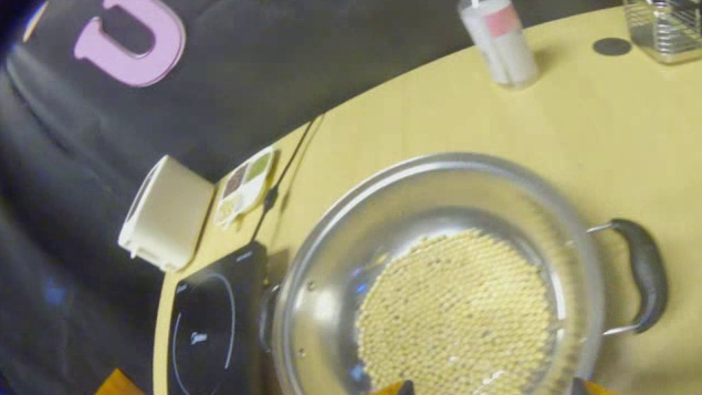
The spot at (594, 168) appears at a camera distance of 26.3 cm.
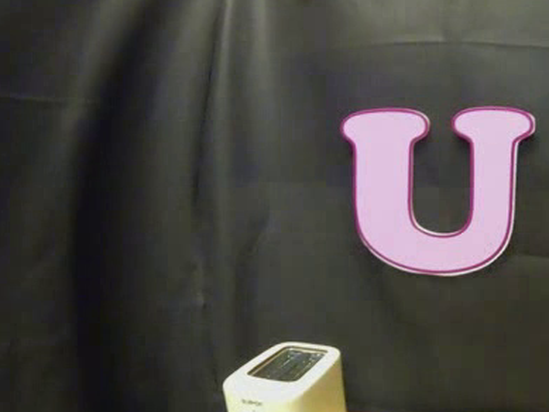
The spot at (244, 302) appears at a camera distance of 82.9 cm.
